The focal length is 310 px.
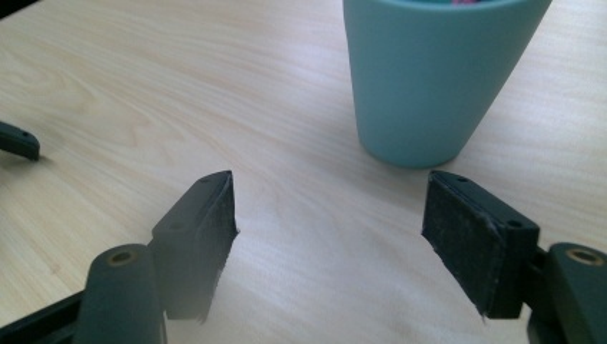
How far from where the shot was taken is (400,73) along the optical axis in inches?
5.28

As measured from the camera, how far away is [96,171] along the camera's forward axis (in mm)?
221

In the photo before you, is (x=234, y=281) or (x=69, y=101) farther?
(x=69, y=101)

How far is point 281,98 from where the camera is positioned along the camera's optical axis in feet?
0.803

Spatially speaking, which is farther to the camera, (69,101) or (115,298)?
(69,101)

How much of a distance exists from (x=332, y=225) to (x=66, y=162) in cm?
20.5

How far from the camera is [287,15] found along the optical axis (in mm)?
326

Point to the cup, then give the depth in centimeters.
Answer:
(430, 70), 12.7 centimeters

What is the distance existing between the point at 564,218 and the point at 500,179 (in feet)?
0.114

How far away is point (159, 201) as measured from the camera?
0.197m

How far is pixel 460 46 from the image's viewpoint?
0.116 metres

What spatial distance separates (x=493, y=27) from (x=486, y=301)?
9.3 cm

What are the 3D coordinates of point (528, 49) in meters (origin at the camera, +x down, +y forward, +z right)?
(-0.097, 0.246, 0.180)

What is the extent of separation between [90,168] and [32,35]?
11.13 inches

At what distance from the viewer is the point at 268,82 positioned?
0.848 feet

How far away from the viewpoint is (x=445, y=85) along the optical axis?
13.2 centimetres

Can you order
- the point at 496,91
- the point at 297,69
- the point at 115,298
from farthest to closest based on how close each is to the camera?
the point at 297,69 → the point at 496,91 → the point at 115,298

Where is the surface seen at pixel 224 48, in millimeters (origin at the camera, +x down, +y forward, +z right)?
(-120, 300, -76)
